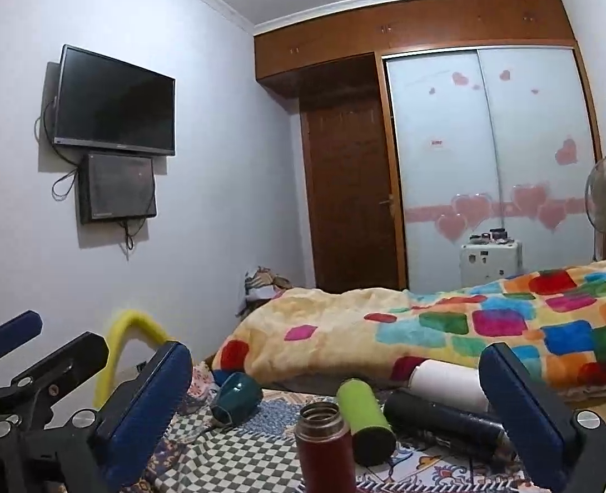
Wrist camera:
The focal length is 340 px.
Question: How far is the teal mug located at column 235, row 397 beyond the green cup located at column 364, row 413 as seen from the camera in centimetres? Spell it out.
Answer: Eleven centimetres.

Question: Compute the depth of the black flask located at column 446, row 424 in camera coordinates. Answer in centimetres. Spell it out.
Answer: Thirty-seven centimetres.

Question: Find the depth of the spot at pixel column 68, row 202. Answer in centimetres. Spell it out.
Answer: One hundred seventeen centimetres.

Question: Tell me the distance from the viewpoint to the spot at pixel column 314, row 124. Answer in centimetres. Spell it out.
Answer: Three hundred seventeen centimetres.

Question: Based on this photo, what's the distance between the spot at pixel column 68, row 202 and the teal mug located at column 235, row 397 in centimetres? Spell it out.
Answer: One hundred fifteen centimetres.

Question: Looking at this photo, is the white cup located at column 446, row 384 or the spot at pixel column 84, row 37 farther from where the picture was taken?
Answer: The spot at pixel column 84, row 37.

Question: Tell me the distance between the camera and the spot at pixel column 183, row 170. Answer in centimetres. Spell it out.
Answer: One hundred eighty-five centimetres.

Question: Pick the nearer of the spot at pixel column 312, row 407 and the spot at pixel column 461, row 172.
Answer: The spot at pixel column 312, row 407.

